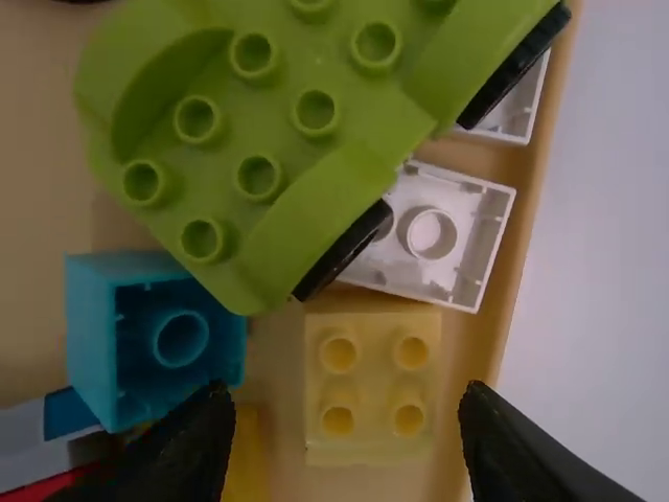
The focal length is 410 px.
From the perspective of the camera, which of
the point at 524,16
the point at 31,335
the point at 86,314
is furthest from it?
the point at 31,335

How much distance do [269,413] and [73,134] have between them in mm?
91

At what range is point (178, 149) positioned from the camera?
79 mm

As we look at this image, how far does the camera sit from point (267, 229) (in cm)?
6.9

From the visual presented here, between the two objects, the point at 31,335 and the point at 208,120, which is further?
the point at 31,335

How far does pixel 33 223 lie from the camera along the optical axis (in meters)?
0.106

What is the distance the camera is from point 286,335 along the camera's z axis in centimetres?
11.3

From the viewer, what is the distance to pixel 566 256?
116mm

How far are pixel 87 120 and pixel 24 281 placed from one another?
0.057 meters

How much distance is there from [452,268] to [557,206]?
0.039 metres

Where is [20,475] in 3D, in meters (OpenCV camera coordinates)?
(-0.076, 0.052, 0.095)

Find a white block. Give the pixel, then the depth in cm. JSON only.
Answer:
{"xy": [434, 234], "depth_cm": 10.1}

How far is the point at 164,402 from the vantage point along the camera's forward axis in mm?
90

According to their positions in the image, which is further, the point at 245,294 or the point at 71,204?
the point at 71,204

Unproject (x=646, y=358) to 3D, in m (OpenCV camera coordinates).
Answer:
(0.093, 0.032, 0.124)

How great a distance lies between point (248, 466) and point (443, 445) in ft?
0.185

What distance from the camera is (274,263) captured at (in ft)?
0.231

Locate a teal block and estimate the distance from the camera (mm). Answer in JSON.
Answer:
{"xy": [156, 335], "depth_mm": 87}

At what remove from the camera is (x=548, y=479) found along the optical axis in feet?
0.184
